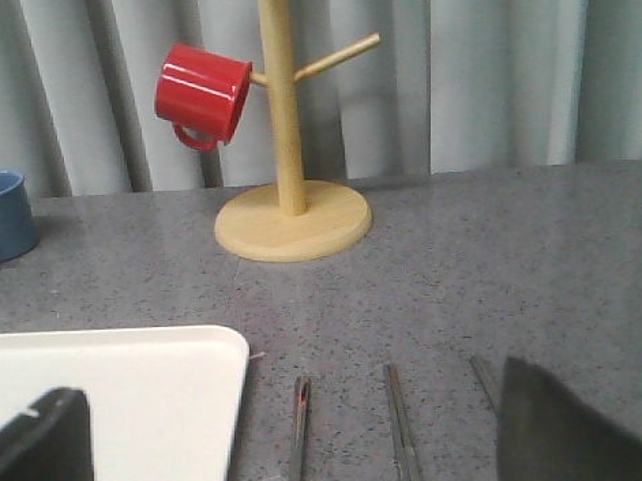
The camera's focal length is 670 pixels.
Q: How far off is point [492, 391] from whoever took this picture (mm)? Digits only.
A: 416
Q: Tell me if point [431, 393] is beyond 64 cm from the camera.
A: no
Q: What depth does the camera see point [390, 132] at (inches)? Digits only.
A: 27.9
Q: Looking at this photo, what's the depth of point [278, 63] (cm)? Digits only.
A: 55.6
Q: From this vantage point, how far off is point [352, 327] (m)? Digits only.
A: 0.486
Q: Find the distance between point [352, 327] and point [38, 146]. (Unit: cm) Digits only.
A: 43.6
